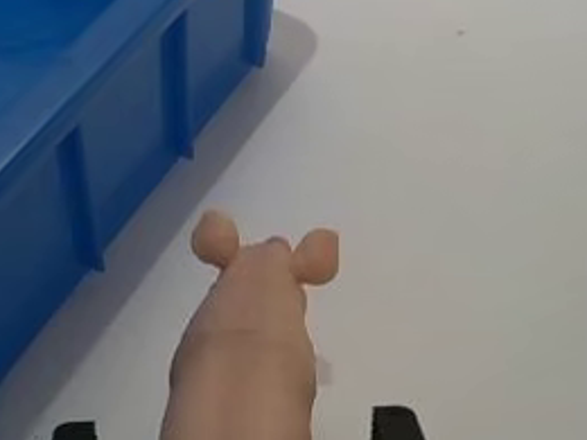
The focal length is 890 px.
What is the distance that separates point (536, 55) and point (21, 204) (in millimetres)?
199

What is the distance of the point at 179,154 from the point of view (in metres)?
0.264

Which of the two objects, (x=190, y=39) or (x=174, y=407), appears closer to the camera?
(x=174, y=407)

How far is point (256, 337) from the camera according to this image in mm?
166

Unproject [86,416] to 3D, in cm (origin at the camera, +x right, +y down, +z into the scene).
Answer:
(-4.9, 4.7, 20.8)

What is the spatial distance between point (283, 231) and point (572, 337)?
0.268ft

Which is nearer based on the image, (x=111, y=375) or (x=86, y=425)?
(x=86, y=425)

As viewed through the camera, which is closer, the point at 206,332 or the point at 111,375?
the point at 206,332

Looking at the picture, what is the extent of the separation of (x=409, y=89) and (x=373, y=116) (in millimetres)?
18

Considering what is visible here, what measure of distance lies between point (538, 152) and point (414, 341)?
8.5 centimetres

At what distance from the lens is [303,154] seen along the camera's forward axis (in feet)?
0.902

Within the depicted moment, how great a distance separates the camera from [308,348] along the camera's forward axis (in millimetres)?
173

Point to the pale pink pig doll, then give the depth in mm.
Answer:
[238, 420], 153 mm

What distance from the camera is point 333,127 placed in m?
0.284

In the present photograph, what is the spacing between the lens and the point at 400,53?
1.013 feet

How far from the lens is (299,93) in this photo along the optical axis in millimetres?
293

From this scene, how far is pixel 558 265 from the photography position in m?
0.255

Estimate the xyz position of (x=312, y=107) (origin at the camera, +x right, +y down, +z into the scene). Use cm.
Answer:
(0.6, -3.6, 28.9)
